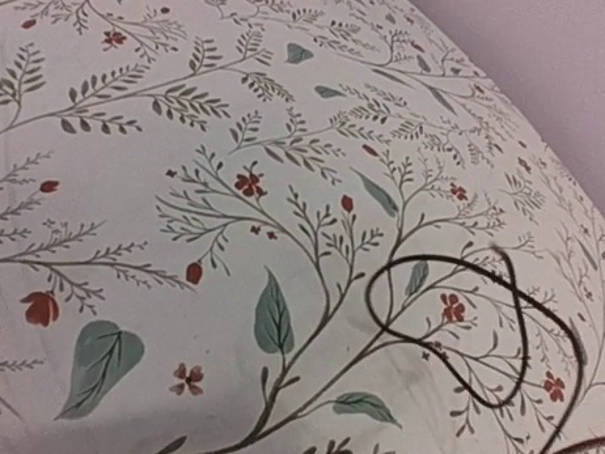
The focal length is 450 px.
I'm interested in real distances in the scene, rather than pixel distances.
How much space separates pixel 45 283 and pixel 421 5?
59.1cm

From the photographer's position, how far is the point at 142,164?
16.5 cm

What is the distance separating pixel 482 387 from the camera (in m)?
0.172

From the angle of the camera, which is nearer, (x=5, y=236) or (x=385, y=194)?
(x=5, y=236)

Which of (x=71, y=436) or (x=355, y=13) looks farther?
(x=355, y=13)

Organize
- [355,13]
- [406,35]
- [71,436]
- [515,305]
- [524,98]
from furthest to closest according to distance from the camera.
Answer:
[524,98] → [406,35] → [355,13] → [515,305] → [71,436]

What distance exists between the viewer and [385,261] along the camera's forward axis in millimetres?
192

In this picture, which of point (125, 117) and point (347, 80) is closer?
point (125, 117)

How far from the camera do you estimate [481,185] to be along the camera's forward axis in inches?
10.94

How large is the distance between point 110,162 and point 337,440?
0.128 m

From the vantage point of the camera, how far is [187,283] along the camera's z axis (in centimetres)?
14.3

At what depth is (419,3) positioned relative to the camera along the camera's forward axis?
1.809 feet

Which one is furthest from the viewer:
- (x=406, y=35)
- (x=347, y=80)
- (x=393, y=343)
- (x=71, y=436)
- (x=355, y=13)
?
(x=406, y=35)

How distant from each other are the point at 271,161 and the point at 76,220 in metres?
0.090

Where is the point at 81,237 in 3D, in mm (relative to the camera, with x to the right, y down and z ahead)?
(-73, 3, 135)

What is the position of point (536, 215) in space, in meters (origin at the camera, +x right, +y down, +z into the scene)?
(0.170, -0.010, 0.295)

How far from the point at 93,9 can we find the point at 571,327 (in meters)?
0.336

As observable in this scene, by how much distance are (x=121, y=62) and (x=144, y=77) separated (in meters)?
0.016

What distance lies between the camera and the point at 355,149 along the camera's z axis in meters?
0.233

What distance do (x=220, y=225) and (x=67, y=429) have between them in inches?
3.55

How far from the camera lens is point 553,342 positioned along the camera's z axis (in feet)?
0.708

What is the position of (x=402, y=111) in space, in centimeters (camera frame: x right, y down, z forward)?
(6.6, -7.7, 28.7)

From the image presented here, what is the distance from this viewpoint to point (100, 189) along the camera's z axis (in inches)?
5.88
